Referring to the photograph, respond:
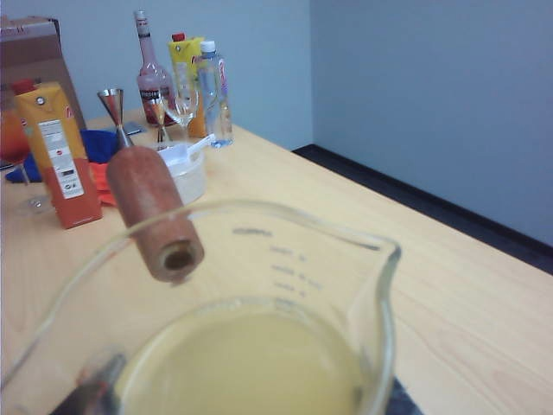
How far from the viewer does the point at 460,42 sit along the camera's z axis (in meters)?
1.554

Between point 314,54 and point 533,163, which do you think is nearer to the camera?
point 533,163

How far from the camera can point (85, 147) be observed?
93.8 centimetres

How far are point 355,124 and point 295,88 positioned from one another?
1.458ft

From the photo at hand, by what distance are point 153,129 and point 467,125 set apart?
1.283 metres

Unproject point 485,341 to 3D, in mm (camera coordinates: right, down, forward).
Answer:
(223, 147, 432)

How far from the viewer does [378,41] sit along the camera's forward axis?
1.897m

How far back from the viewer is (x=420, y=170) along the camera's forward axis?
77.96 inches

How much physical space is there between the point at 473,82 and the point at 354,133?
31.29 inches

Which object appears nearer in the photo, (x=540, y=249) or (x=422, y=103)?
(x=540, y=249)

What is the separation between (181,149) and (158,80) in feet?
1.233

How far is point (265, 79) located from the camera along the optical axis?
2.264 metres

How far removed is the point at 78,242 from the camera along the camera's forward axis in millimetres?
650

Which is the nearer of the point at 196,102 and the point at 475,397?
the point at 475,397

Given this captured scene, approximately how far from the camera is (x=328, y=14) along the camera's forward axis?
6.945 ft

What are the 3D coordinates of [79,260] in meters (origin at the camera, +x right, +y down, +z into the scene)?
(-0.310, 0.084, 0.607)

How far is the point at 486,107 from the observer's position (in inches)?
61.79
